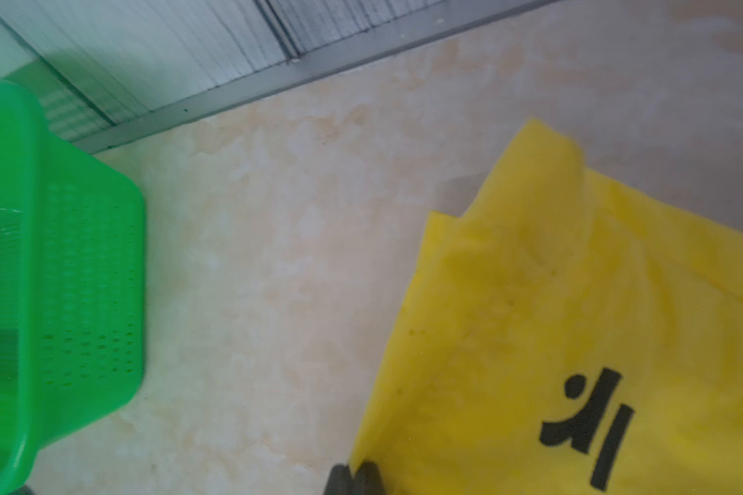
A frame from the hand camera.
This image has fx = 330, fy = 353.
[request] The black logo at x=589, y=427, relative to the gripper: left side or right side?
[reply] Easy: right.
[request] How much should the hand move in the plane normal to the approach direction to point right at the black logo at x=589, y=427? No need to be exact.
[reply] Go 10 centimeters to the right and 3 centimeters down.
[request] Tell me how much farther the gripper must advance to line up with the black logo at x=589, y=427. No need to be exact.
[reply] 4 centimeters in the pointing direction.
